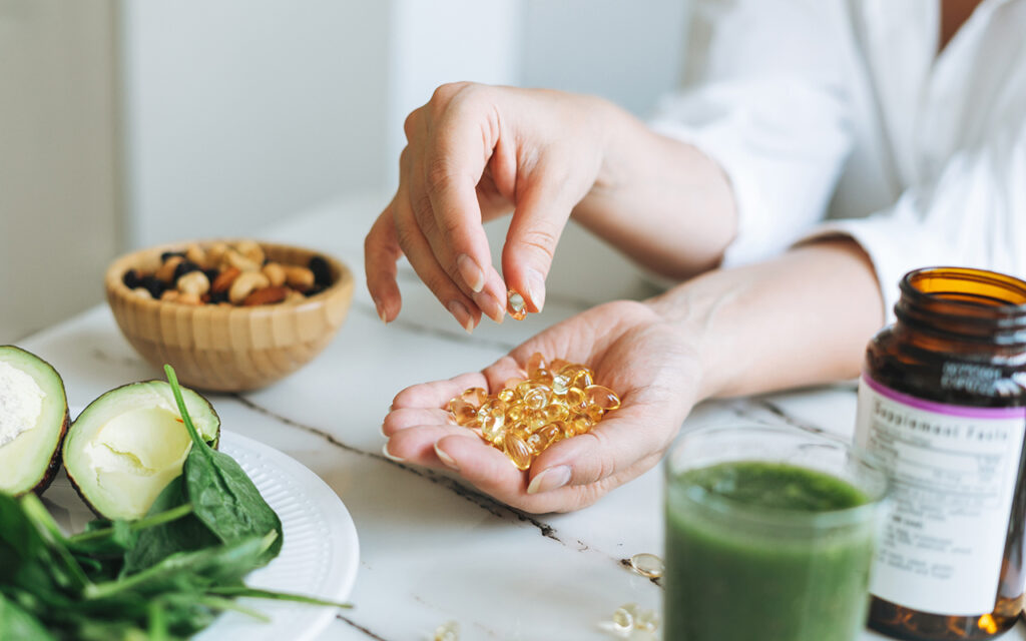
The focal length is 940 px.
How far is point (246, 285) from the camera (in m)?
0.914
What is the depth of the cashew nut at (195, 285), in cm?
91.3
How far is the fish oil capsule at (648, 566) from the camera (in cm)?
67.4
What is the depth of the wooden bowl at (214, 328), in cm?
87.1
